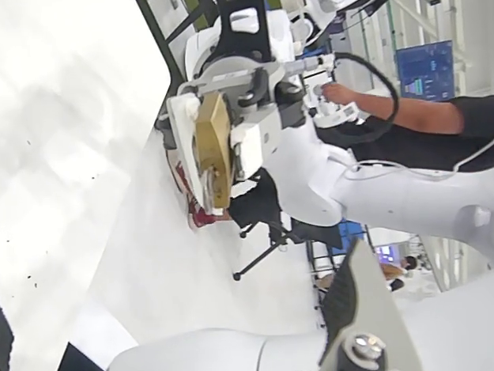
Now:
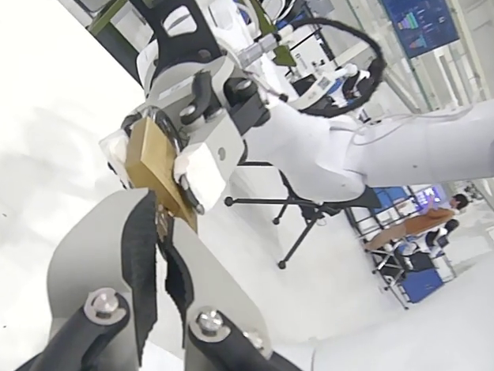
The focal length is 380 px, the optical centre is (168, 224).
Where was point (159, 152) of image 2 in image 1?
[222, 120]
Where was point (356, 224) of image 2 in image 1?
[313, 259]
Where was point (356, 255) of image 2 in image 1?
[304, 288]
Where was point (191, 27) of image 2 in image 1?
[253, 28]
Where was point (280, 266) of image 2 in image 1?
[235, 277]
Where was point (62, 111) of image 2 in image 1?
[96, 65]
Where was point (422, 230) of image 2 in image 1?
hidden
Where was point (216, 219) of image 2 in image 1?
hidden
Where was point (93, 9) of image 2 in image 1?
out of view
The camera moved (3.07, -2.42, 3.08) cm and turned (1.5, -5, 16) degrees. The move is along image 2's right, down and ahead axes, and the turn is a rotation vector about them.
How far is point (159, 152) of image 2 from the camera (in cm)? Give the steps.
Same point in image 1: (222, 120)
Lens distortion: small
With the camera's turn undone = (222, 120) rotated by (-1.5, 5, -16) degrees = (226, 114)
Parallax in x = 226 - 159 = 67 px
Pixels from centre = 226 - 168 = 58 px
Depth = (focal length · move right - pixels from centre · move ahead) / parallax = (380 · 3.07 - 58 · 3.08) / 67 = (1166.6 - 178.64) / 67 = 987.96 / 67 = 14.7 cm
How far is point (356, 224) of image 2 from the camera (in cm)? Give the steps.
Same point in image 1: (313, 259)
Lens distortion: small
With the camera's turn undone = (313, 259) rotated by (-1.5, 5, -16) degrees = (358, 223)
Parallax in x = 358 - 356 = 2 px, too small to triangulate
Depth by eye ≈ 500.3 cm
